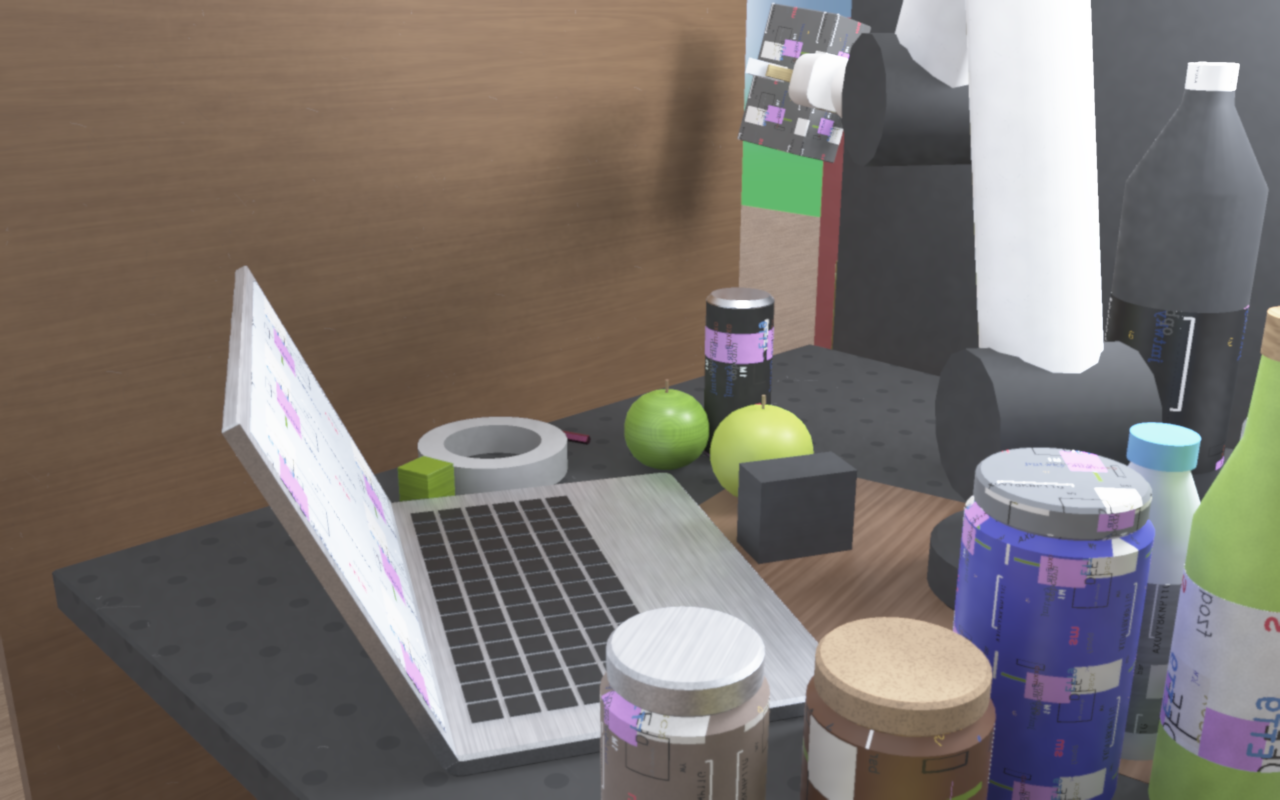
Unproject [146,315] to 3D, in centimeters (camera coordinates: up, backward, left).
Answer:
(6.3, -88.9, 36.7)

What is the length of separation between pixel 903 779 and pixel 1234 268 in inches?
19.55

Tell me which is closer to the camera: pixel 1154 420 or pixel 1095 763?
pixel 1095 763

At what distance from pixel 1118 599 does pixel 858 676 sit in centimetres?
12.3

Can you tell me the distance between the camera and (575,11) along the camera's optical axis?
43.42 inches

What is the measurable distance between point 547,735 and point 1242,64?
2.591ft

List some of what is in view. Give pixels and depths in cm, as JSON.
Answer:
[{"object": "can", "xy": [737, 353], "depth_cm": 91.2}, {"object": "jar", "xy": [1055, 614], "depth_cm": 49.6}]

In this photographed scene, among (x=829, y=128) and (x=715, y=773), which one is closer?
(x=715, y=773)

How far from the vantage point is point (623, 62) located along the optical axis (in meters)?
1.16

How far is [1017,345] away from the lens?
2.230ft

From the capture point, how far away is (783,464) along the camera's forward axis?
0.79m

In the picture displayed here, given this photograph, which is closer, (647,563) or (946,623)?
(946,623)

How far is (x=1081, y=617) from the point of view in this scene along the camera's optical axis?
49.5 cm

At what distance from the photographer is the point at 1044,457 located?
539 mm

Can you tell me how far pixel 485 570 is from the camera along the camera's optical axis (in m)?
0.74

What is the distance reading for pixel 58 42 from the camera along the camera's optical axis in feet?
2.64

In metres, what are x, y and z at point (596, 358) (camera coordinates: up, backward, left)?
(0.043, -1.224, 0.045)

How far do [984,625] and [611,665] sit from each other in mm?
172
